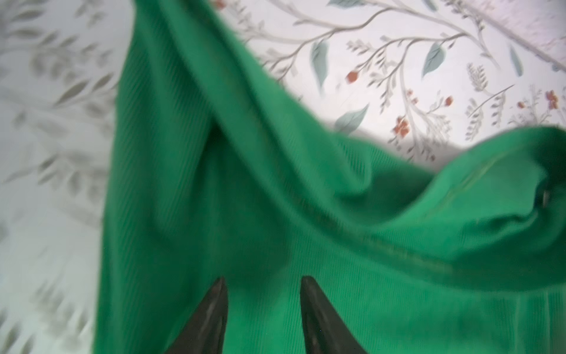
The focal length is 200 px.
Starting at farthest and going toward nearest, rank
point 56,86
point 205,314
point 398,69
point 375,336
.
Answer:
1. point 398,69
2. point 375,336
3. point 56,86
4. point 205,314

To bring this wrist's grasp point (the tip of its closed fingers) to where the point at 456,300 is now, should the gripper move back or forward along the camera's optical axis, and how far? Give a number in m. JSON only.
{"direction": "forward", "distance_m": 0.030}

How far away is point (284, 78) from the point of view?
0.120 metres

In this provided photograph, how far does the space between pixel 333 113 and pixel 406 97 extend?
63 mm

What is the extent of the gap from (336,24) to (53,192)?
18.0 cm

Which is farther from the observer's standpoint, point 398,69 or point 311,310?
point 398,69

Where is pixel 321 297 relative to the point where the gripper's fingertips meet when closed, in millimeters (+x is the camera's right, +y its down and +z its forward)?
(22, -7, -18)

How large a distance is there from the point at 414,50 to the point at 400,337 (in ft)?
0.593

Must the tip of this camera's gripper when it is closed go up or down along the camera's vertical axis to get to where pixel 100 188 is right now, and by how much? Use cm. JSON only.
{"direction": "up", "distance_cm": 4.5}

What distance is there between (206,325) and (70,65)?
4.82 inches

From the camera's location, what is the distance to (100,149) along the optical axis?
9.4 cm

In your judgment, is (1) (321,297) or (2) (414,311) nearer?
(1) (321,297)

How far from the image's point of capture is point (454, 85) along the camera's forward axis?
15.6cm

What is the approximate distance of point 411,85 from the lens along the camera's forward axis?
14.5 cm

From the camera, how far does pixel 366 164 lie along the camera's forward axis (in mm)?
119

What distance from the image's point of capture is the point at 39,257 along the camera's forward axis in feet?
0.282

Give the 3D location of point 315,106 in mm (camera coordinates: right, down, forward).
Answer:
(31, -41, 124)

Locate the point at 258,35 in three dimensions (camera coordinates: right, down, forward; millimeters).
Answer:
(-4, -77, 117)

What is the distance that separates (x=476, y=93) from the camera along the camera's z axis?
16.1cm

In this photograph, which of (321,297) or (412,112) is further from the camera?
(412,112)

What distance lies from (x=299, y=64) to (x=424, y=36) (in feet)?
0.358

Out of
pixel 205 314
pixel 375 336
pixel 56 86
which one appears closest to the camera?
pixel 205 314

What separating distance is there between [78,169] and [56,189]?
1.2cm

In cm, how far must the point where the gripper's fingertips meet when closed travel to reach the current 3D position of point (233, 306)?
1.8

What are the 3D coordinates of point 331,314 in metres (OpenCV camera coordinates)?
(0.022, 0.045, 0.068)

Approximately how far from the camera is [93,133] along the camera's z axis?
94 millimetres

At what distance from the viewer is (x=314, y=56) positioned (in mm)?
126
